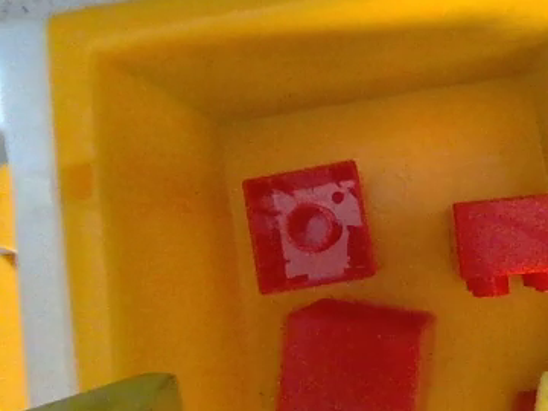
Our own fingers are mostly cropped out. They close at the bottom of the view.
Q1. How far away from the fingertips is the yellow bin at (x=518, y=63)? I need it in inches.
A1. Around 4.4 inches to the yellow bin at (x=518, y=63).

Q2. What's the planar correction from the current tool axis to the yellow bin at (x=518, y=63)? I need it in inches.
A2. You'd move 1.8 inches right and 1.1 inches up.

